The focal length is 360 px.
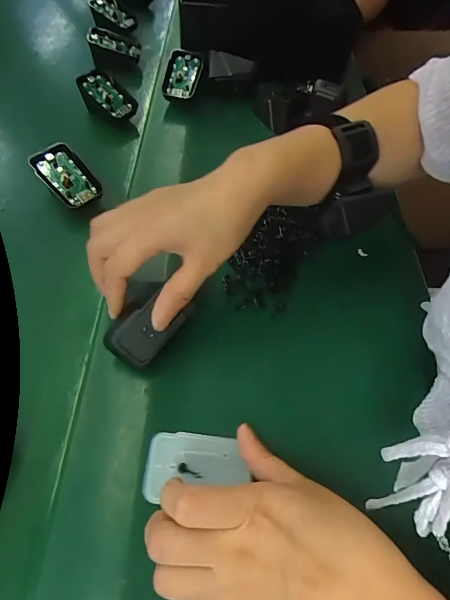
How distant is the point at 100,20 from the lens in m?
0.526

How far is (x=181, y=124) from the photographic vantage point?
450mm

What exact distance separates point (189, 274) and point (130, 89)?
422 mm

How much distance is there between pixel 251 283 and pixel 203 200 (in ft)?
0.383

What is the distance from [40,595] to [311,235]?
1.108 feet

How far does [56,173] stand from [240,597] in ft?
1.205

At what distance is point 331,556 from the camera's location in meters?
0.177

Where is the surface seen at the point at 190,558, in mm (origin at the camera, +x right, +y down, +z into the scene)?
(-18, 131, 181)

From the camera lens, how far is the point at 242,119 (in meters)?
0.467

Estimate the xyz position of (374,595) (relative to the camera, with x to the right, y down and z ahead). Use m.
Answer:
(0.071, 0.140, 0.169)

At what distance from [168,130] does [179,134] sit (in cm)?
1.6

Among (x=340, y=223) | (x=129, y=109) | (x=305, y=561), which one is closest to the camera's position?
(x=305, y=561)

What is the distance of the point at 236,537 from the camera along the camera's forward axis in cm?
18.1

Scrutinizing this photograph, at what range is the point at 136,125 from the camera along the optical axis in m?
0.461

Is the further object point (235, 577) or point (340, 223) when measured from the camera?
point (340, 223)

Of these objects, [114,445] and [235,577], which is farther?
[114,445]

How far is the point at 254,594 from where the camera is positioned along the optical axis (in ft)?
0.576

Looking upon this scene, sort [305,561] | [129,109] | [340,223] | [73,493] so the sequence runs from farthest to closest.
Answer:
[129,109] → [340,223] → [73,493] → [305,561]

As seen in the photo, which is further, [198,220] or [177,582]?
[198,220]

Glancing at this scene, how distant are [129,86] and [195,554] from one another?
0.577 m

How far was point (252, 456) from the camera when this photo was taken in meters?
0.235

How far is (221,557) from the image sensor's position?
181 mm

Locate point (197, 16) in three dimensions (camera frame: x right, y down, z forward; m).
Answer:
(-0.033, -0.341, 0.437)
